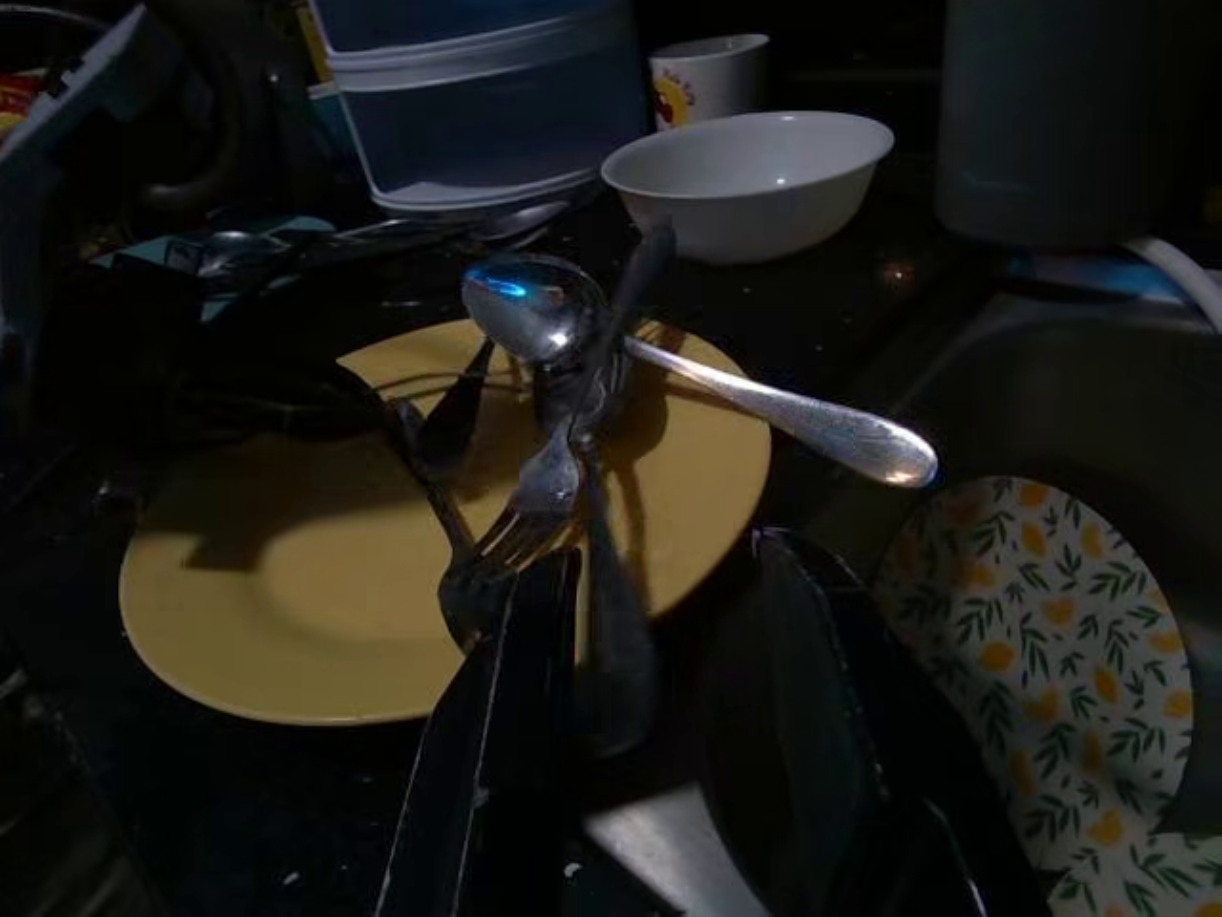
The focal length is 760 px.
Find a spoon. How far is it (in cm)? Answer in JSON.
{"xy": [531, 304], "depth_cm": 27.9}
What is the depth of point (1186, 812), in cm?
34.9
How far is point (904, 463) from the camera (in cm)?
20.4
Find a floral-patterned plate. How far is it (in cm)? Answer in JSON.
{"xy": [1033, 612], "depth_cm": 38.1}
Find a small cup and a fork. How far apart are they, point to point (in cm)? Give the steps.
Small cup: pixel (711, 77), depth ≈ 50.3 cm
Fork: pixel (541, 507), depth ≈ 21.3 cm
Difference across the image ≈ 27.3 cm
Depth difference = 50.3 - 21.3 = 29.0 cm
Distance = √(difference across the image² + depth difference²) = √(27.3² + 29.0²) = 39.8 cm
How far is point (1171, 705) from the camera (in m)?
0.376
